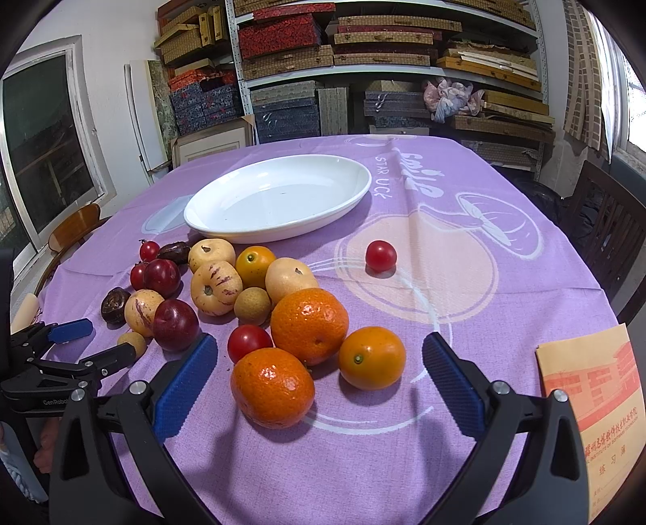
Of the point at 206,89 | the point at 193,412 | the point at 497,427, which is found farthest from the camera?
the point at 206,89

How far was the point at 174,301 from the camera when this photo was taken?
162 mm

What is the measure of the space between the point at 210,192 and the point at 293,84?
1221 millimetres

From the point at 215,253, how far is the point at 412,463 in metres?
0.217

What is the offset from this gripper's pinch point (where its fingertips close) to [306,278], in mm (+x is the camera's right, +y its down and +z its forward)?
(-10, -28, 49)

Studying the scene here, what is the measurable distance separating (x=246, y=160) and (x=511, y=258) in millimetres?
604

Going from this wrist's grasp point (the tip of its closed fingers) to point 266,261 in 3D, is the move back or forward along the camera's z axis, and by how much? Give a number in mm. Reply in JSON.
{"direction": "forward", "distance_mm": 66}

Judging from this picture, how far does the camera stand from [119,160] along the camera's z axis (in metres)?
1.032

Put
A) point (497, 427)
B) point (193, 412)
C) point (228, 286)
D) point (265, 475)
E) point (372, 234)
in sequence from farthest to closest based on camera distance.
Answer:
point (372, 234) > point (228, 286) > point (193, 412) > point (265, 475) > point (497, 427)

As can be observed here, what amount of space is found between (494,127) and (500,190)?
3.578ft

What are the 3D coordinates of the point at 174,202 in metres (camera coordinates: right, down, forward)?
(-0.303, -0.133, 0.443)

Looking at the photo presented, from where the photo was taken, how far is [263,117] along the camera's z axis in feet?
4.221

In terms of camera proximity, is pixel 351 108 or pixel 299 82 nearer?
pixel 299 82

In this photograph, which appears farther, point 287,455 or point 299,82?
point 299,82

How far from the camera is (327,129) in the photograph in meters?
1.310

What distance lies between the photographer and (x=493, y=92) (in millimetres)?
853

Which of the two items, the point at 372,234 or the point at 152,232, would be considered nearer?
the point at 372,234

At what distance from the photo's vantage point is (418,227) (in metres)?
0.254

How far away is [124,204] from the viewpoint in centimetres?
113.4

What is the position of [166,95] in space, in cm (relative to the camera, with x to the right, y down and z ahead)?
(-108.8, -121.7, 120.1)

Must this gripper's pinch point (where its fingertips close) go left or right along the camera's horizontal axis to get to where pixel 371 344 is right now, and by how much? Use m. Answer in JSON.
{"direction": "right", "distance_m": 0.026}

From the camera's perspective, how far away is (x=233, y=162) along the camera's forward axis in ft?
1.979

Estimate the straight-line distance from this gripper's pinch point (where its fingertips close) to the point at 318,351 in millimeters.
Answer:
13

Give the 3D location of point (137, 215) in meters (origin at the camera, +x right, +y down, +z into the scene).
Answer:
(-0.407, -0.113, 0.439)

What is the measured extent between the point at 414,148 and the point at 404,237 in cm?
40.2

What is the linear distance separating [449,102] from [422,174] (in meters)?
1.017

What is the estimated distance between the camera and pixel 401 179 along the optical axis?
355 mm
